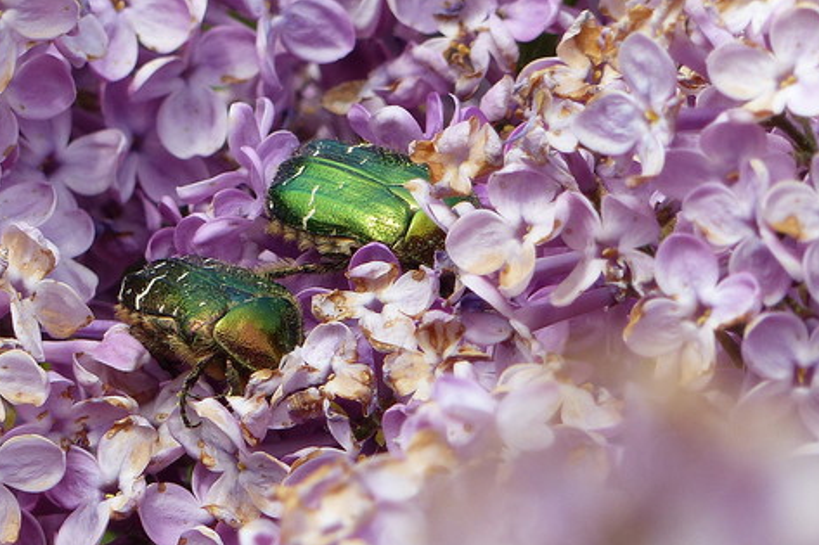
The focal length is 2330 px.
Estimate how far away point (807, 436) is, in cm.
18.9
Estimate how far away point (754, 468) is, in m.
0.171
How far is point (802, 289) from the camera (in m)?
0.191
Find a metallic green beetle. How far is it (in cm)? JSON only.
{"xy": [210, 319], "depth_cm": 21.4}
